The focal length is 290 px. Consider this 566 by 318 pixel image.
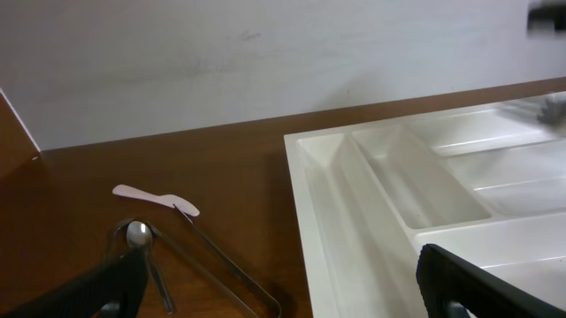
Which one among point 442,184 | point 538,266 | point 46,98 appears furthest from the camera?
point 46,98

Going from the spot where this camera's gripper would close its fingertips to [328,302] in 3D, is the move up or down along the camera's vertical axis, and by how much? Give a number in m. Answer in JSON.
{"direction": "down", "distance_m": 0.071}

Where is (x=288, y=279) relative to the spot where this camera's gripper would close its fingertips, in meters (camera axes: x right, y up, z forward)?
(0.005, -0.086, 0.190)

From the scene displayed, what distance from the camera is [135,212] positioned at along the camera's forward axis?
41.0 cm

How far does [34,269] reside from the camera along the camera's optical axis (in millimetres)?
342

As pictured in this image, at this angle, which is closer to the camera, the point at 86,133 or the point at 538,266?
the point at 538,266

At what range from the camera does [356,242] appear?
31.0cm

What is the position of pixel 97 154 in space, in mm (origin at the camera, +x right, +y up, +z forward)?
(-389, 12, 594)

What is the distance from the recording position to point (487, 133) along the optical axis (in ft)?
1.412

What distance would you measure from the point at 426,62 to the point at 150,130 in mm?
600

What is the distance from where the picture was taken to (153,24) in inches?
20.84

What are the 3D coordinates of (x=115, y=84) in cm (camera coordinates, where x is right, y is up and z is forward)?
(-34.3, 15.3, 57.9)

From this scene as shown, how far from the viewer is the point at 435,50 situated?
22.33 inches

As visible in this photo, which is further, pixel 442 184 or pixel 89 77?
pixel 89 77

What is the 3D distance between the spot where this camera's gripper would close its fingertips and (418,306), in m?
0.199

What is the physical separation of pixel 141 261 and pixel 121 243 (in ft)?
1.041

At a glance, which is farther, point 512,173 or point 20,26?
point 20,26

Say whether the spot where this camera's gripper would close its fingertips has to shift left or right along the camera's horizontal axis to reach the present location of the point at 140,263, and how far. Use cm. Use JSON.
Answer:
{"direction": "left", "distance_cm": 4.6}

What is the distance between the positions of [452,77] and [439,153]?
26.0cm

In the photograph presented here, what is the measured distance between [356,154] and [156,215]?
0.939 feet

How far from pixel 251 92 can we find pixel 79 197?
14.18 inches

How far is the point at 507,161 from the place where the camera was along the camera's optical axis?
1.110ft

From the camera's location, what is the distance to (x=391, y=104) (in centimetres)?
59.8

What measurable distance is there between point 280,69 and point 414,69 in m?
0.273

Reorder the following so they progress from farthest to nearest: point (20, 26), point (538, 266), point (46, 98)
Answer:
point (46, 98) > point (20, 26) > point (538, 266)

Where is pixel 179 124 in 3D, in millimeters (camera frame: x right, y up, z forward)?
(-228, 76, 626)

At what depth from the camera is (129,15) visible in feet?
1.711
